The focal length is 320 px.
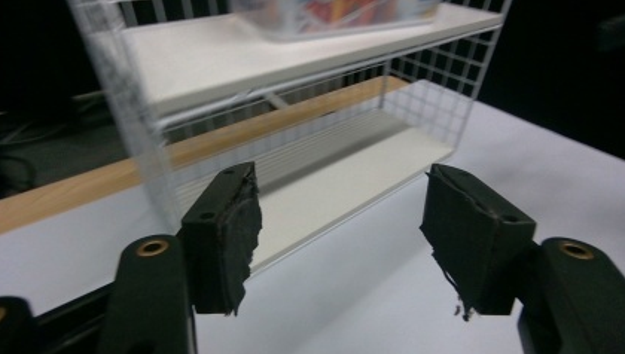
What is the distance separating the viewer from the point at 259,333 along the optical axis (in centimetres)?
27.6

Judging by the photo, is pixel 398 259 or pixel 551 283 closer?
pixel 551 283

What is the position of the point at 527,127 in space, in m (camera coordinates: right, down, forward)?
(0.381, -0.088, 0.567)

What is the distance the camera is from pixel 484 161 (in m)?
0.483

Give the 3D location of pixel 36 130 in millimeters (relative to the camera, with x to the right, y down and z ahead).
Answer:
(-1395, -237, 1622)

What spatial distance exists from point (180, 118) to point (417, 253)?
27.2 cm

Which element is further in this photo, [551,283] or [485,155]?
[485,155]

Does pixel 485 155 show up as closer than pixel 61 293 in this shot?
No

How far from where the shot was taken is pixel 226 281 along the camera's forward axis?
0.251ft

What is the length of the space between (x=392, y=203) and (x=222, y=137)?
11.56 inches

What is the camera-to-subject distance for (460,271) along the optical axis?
0.085m

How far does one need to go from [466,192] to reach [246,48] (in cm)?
21.0

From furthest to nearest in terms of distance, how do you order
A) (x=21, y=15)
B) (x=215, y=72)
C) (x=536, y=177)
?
1. (x=21, y=15)
2. (x=536, y=177)
3. (x=215, y=72)

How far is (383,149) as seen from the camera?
47.2cm

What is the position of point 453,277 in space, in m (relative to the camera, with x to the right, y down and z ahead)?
(0.039, 0.028, 0.089)

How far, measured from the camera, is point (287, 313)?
0.290 meters

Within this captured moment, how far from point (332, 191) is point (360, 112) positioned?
0.742 ft

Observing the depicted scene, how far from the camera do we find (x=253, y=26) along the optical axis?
27.8cm

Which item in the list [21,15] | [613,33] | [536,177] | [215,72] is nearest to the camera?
[215,72]

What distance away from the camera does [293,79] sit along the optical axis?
0.740 ft

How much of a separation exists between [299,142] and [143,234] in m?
0.238

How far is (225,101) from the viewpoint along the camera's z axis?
201 mm

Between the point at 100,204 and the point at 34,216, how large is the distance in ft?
0.280
